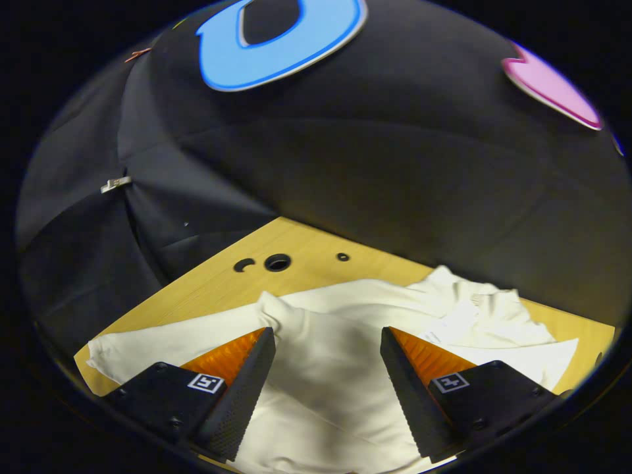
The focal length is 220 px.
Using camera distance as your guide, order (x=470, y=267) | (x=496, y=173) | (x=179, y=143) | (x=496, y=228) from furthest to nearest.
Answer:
(x=179, y=143)
(x=470, y=267)
(x=496, y=228)
(x=496, y=173)

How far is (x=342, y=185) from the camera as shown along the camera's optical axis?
31.9 centimetres

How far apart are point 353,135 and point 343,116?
30mm

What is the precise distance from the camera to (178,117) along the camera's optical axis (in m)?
0.360

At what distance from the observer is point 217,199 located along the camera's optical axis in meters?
0.557

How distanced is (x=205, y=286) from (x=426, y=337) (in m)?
0.401

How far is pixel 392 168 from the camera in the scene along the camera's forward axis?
236 mm

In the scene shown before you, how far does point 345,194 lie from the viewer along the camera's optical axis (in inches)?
13.11

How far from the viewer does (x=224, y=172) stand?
484mm

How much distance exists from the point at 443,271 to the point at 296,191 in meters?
0.326

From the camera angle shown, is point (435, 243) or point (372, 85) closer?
point (372, 85)

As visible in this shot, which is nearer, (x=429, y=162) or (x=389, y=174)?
(x=429, y=162)

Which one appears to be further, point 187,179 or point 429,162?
point 187,179

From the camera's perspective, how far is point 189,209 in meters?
0.617

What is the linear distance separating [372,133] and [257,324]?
32.8 centimetres

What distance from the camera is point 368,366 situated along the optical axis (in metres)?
0.196

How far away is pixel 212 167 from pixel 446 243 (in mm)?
558

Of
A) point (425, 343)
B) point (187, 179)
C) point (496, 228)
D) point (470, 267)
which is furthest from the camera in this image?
point (187, 179)

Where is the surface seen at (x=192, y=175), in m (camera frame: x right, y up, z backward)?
(-0.358, 0.202, -0.509)

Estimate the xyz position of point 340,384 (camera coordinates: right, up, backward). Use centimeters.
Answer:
(2.5, -18.7, -17.9)

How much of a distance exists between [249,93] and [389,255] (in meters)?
0.413

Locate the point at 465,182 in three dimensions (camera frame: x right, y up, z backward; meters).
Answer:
(0.167, 0.071, -0.186)

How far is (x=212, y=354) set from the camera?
0.098 m
